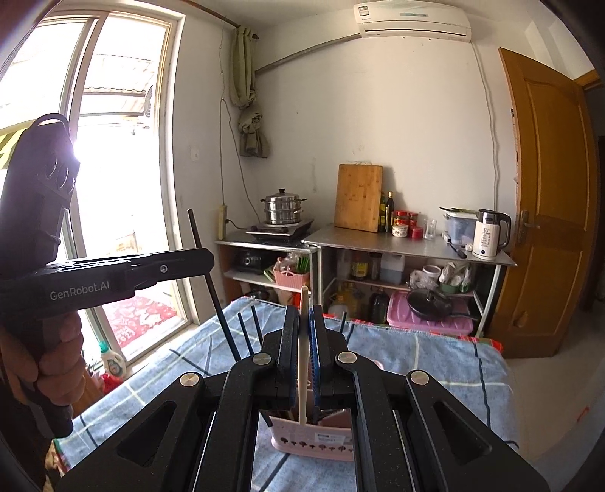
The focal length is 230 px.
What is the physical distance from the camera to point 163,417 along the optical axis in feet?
0.16

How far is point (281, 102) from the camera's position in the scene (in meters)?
1.53

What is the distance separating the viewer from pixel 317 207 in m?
1.69

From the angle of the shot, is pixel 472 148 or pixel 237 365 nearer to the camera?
pixel 237 365

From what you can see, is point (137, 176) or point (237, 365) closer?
point (237, 365)

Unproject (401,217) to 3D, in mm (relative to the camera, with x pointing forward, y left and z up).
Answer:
(1378, -641, 232)

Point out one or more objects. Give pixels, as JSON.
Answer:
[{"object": "white chopstick", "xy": [303, 363]}, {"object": "black chopstick", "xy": [221, 316]}]

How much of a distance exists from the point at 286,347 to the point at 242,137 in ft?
5.97

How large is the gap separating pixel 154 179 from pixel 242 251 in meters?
0.79

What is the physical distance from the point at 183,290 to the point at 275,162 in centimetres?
116.7

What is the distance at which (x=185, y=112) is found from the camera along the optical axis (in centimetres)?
111.0

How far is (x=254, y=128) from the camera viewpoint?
62.14 inches

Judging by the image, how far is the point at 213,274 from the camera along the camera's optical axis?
5.073 ft

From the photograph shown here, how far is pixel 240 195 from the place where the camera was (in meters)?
1.67

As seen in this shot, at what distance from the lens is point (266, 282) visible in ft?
4.88

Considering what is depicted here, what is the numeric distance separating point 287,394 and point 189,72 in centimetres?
168.6

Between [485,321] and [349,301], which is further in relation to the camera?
[349,301]

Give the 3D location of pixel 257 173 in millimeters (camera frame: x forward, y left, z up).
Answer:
(1788, 350, 655)
